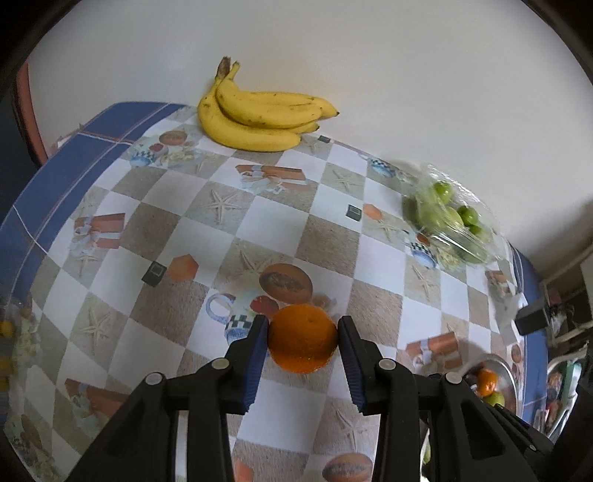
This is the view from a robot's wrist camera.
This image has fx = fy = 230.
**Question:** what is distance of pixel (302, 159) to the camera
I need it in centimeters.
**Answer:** Maybe 31.8cm.

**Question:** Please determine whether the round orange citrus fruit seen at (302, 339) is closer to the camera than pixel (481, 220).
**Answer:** Yes

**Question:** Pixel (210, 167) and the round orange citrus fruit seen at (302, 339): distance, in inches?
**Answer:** Straight line: 10.2in.

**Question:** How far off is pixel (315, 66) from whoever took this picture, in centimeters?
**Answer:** Estimated at 26.4cm.

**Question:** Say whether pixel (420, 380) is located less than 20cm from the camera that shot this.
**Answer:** Yes

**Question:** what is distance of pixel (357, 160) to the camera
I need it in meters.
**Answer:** Maybe 0.351m.

